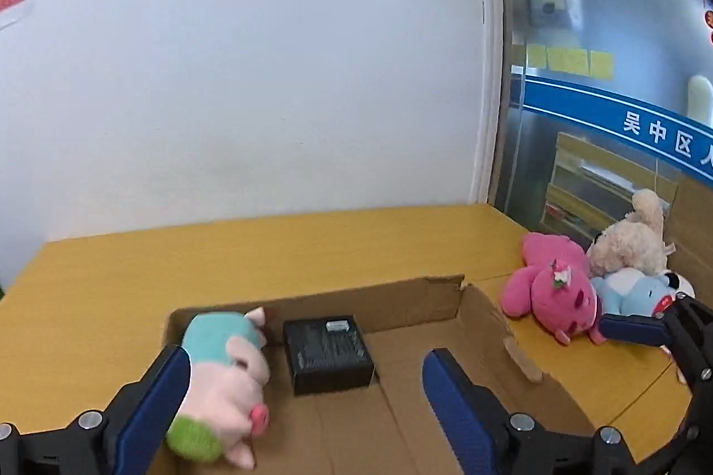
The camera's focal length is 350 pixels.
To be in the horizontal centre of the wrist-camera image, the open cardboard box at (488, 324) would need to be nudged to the left.
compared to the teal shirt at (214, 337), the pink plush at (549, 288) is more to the right in this shot.
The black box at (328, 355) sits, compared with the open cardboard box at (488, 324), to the left in the photo.
